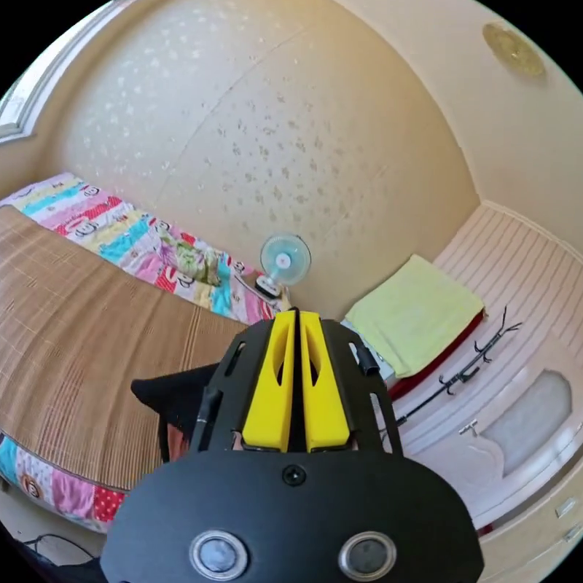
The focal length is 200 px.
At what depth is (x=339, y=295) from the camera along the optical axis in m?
2.00

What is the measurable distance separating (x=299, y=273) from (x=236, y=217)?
682 mm

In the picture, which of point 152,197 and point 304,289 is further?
point 304,289

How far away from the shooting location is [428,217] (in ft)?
5.73

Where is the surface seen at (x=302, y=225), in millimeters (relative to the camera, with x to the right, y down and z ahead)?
(85, -544, 1642)

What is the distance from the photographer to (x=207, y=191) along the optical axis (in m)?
1.41

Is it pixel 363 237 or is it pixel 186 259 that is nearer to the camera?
pixel 186 259

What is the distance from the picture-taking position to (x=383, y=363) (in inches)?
61.75

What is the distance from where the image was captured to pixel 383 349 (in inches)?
64.47

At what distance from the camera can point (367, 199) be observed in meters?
1.59

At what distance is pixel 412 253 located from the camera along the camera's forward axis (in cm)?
192.9

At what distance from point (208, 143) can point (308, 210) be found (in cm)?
93.7

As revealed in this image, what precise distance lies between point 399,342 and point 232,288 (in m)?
1.44

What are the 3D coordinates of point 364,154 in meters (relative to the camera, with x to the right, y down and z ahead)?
(0.574, -1.129, 1.407)

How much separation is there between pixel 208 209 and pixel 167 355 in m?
1.22

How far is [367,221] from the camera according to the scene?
1686 mm

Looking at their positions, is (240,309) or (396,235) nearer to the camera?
(240,309)

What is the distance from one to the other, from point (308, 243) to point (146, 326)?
136.6 cm

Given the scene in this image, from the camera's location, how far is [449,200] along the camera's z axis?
1.67 m

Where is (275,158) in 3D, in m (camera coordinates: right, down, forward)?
(-0.117, -1.001, 1.369)

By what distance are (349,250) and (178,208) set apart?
4.865ft
